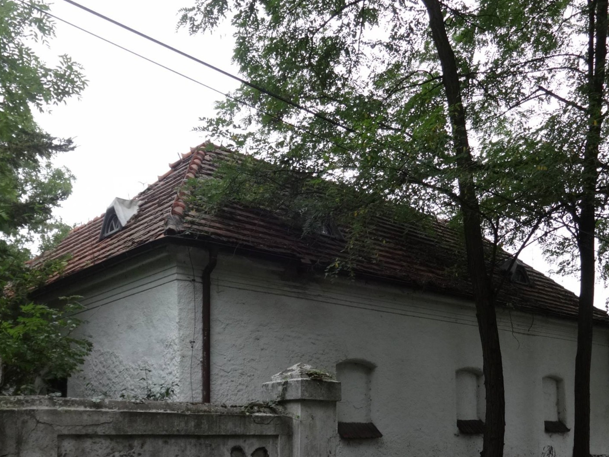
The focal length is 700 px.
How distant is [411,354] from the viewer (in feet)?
41.0

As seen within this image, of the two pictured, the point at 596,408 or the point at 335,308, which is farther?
the point at 596,408

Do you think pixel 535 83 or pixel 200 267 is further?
pixel 535 83

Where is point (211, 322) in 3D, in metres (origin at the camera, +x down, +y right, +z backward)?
(1.34, -1.32, -9.99)

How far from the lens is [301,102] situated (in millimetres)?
11464

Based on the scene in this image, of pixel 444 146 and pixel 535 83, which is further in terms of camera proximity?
pixel 535 83

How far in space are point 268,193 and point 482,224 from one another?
3469mm

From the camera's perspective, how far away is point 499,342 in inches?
538

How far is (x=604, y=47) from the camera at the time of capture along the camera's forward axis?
13305 millimetres

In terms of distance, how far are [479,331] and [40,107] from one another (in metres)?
9.58

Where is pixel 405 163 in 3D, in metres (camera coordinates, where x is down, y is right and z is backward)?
(-0.90, 1.41, -9.65)

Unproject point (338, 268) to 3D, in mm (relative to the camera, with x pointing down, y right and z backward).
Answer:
(604, 518, -10533)

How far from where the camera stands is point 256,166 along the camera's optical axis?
10.6 meters

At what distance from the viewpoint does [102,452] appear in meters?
5.63

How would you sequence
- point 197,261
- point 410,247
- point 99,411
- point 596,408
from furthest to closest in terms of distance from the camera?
point 596,408 > point 410,247 > point 197,261 > point 99,411

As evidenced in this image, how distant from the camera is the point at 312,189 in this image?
430 inches

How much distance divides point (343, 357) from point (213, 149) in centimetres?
433

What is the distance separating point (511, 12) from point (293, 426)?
30.5 ft

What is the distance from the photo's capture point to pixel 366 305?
11962mm

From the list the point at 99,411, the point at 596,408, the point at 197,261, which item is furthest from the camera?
the point at 596,408

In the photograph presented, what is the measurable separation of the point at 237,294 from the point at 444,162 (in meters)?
3.57

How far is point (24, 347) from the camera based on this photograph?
364 inches

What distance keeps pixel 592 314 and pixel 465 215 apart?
474 cm
